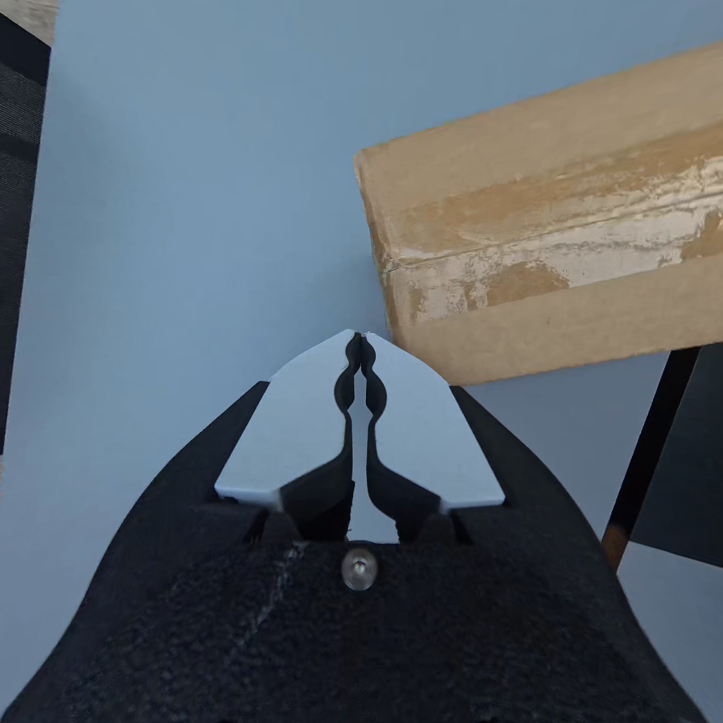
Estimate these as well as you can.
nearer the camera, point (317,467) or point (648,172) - Point (317,467).
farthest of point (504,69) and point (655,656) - Point (504,69).
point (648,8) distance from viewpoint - 8.8 in.
